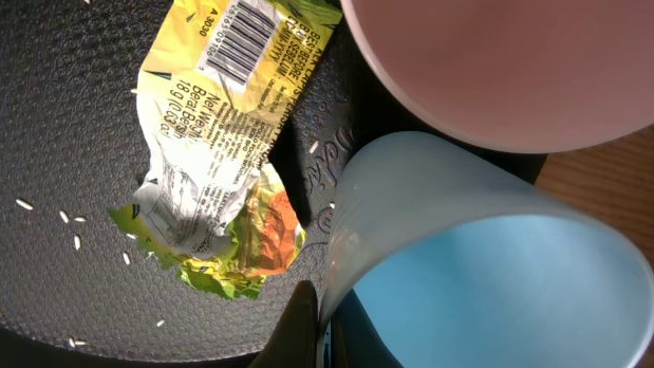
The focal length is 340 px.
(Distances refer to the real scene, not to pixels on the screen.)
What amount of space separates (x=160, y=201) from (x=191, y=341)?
93 millimetres

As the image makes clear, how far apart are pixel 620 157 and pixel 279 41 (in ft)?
0.522

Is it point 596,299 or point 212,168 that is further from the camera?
point 212,168

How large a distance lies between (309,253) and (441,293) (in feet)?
0.219

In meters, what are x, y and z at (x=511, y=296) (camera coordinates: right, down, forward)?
(0.058, 0.035, 0.107)

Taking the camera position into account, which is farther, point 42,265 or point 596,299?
point 42,265

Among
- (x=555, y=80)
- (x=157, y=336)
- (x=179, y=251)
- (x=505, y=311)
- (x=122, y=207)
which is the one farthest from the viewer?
(x=157, y=336)

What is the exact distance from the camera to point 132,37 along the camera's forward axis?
0.135 meters

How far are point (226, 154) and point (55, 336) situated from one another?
0.164 metres

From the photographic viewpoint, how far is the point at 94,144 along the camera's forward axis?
0.493 feet

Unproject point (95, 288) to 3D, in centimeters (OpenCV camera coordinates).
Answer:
(-12.1, 5.4, 17.7)

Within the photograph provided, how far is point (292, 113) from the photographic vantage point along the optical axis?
0.146 meters

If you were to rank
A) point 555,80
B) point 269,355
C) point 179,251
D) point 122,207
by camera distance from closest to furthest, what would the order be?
point 269,355, point 555,80, point 179,251, point 122,207

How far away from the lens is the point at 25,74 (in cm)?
14.0

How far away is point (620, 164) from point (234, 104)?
0.565ft

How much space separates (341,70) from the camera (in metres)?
0.140

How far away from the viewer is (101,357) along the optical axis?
0.193 meters

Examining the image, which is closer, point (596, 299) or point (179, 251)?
point (596, 299)

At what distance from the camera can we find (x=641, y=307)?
0.240 ft

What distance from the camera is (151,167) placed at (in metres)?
0.141

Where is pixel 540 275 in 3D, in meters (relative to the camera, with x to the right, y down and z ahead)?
(0.062, 0.026, 0.099)

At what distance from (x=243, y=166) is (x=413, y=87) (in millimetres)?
78

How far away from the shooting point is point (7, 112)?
145 mm
